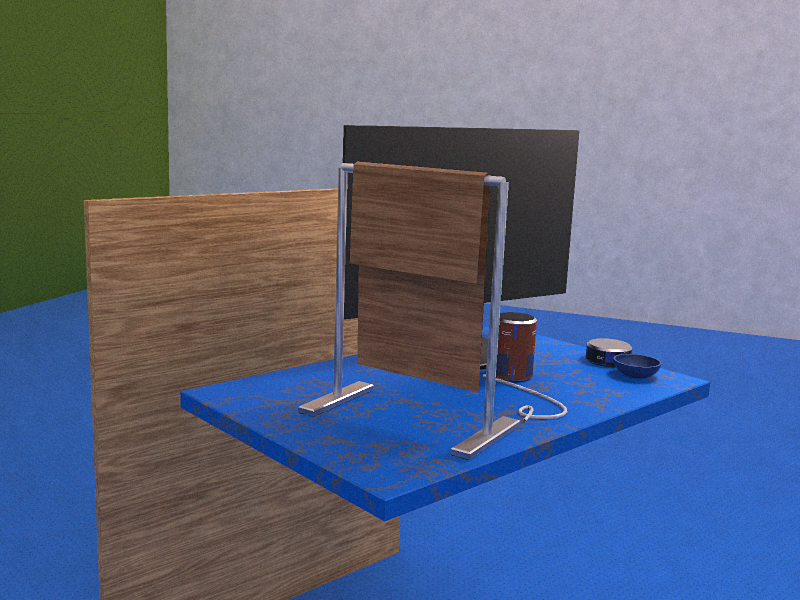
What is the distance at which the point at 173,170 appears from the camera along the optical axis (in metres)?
5.827

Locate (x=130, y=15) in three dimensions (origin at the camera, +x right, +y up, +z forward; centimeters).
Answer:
(-162.6, 171.7, 529.1)

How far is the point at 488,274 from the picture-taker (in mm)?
1664

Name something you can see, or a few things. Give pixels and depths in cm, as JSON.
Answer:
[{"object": "bowl", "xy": [637, 365], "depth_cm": 162.5}]

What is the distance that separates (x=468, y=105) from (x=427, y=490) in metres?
4.198

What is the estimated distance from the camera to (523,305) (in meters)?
5.182

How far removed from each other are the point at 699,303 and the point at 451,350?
3.888m

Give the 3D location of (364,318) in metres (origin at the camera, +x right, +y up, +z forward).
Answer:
(-0.055, -0.029, 1.358)

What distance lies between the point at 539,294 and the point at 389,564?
0.909 metres

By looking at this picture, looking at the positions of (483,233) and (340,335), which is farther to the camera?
(340,335)

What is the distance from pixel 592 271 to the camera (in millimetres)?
5004

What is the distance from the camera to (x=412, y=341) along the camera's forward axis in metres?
1.316

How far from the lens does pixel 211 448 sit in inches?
72.75

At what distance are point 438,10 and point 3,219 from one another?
263.1cm

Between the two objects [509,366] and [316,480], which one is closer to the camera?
[316,480]

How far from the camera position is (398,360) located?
1.335 metres

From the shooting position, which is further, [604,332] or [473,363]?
[604,332]

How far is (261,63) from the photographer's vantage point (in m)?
5.458
